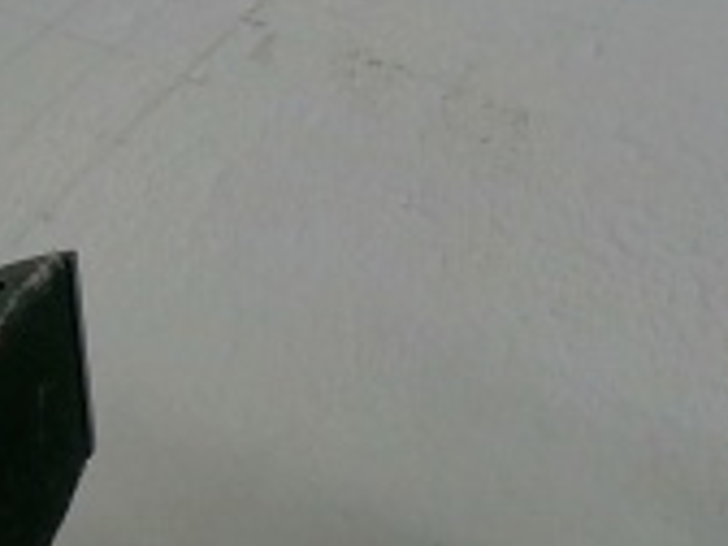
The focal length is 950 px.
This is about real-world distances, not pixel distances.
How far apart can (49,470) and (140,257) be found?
8.8 cm

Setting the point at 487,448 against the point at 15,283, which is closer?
the point at 15,283

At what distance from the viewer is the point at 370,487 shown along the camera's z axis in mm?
144

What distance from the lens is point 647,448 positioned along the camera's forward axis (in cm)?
14.8

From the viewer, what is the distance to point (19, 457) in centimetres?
8.3

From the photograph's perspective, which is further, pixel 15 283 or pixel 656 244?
pixel 656 244

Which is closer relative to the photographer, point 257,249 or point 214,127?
point 257,249

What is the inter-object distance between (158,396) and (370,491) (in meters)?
0.04

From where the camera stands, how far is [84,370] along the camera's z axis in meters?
0.10

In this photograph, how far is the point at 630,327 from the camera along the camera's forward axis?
16.3cm

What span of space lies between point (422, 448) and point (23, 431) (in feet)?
0.25

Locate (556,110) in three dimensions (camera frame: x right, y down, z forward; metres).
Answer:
(0.040, -0.034, 0.199)

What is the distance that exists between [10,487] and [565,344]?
103 mm

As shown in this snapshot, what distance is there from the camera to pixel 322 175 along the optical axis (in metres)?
0.19

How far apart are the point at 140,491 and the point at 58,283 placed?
0.06m

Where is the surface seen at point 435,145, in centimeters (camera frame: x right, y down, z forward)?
(1.4, -2.6, 19.3)

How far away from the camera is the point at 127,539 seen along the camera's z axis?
0.453ft

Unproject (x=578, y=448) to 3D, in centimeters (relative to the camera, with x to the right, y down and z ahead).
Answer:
(3.3, 2.7, 14.8)

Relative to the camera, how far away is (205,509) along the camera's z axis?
0.463 ft

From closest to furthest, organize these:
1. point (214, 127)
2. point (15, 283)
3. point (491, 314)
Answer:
point (15, 283)
point (491, 314)
point (214, 127)

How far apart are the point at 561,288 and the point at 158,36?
0.11 meters

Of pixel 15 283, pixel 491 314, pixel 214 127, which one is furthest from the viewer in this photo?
pixel 214 127

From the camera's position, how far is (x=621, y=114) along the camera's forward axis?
0.20 meters
